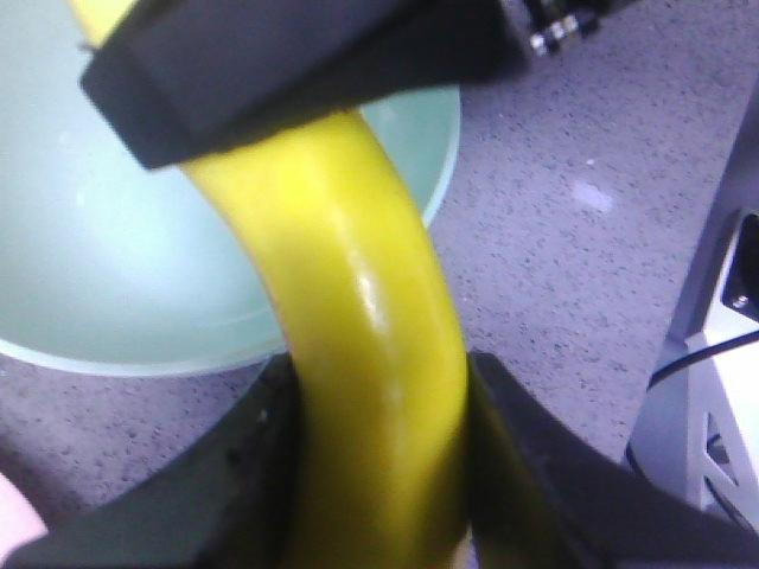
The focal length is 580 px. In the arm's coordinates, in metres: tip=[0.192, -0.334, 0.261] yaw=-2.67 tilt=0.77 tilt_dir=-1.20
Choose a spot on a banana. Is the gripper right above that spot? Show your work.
Banana: at (357, 298)
Spot straight below the gripper: (332, 470)
Gap right in the image ≈ -0.008 m (measured parallel to the ground, though from here the point appears right of the landing spot)
Gap up in the image ≈ 0.015 m
Image right, in the arm's axes = (cos(yaw), sin(yaw)) = (cos(-2.67), sin(-2.67)) = (-0.891, -0.454)
Image up, in the arm's axes = (-sin(yaw), cos(yaw)) = (0.454, -0.891)
Move = gap right * image right + gap up * image up = -0.008 * (-0.891, -0.454) + 0.015 * (0.454, -0.891) = (0.014, -0.010) m
Goal = tip + move = (0.192, -0.334) + (0.014, -0.010) = (0.206, -0.344) m
Distance to move = sqrt(0.014^2 + (-0.010)^2) = 0.017 m
Lined up (within 0.02 m)? 0.017 < 0.02, so yes
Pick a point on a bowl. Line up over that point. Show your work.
Bowl: at (107, 236)
Spot straight below the gripper: (332, 470)
Gap right in the image ≈ -0.103 m
Gap up in the image ≈ 0.091 m
Image right, in the arm's axes = (cos(yaw), sin(yaw)) = (cos(-2.67), sin(-2.67)) = (-0.891, -0.454)
Image up, in the arm's axes = (-sin(yaw), cos(yaw)) = (0.454, -0.891)
Move = gap right * image right + gap up * image up = -0.103 * (-0.891, -0.454) + 0.091 * (0.454, -0.891) = (0.133, -0.034) m
Goal = tip + move = (0.192, -0.334) + (0.133, -0.034) = (0.325, -0.368) m
Distance to move = sqrt(0.133^2 + (-0.034)^2) = 0.137 m
Lined up before the move (within 0.02 m)? 0.137 >= 0.02, so no
